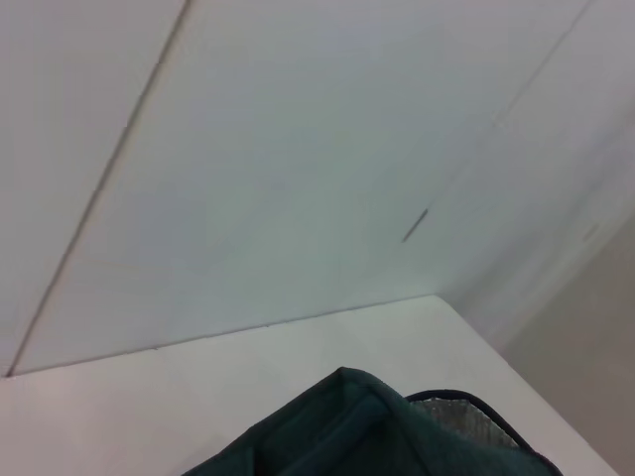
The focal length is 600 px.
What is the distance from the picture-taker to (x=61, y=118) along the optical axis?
0.906ft

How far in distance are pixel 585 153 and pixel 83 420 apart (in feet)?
2.350

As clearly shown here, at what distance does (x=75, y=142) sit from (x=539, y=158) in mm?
578

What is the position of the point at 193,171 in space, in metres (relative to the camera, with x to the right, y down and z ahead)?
(-0.069, -0.041, 0.356)

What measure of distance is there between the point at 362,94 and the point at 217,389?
253mm

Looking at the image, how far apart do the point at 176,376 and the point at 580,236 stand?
1.006m

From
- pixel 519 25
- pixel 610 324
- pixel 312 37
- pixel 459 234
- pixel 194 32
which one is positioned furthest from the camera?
pixel 610 324

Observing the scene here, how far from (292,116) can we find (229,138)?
0.046 metres

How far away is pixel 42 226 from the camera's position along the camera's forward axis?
31.4cm

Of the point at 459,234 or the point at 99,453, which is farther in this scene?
the point at 459,234

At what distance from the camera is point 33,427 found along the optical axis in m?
0.367

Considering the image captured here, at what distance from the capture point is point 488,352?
32.52 inches

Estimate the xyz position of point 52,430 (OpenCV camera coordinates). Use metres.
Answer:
(-0.158, 0.116, 0.373)

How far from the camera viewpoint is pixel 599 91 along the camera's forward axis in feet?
2.263

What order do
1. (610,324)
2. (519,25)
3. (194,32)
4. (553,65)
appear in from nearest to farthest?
(194,32) < (519,25) < (553,65) < (610,324)

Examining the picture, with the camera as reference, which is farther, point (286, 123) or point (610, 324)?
point (610, 324)

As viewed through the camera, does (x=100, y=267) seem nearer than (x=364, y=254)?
Yes

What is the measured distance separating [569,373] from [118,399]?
1.521m

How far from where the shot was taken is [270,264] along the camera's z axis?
49.6 centimetres

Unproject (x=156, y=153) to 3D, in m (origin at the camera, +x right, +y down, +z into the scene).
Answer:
(-0.084, -0.048, 0.328)

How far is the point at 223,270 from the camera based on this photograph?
456 mm

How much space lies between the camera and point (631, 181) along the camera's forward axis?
116.6 centimetres

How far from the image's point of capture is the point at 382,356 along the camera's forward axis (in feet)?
2.167
